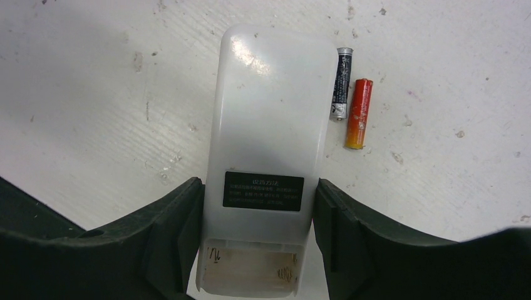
Tell me if the black label at x=255, y=190 would slide into a 30 mm opening without touching the sides.
[1] No [2] Yes
Answer: 2
Longest side of the black label at x=255, y=190 — how long?
[1] 36 mm [2] 22 mm
Answer: 1
Which has the lower depth value, the black label at x=255, y=190 or the dark battery at x=338, y=112?
[1] the dark battery [2] the black label
Answer: 2
Please report the distance between the lens and the reddish battery at x=358, y=114.
[1] 348 mm [2] 164 mm [3] 77 mm
Answer: 2
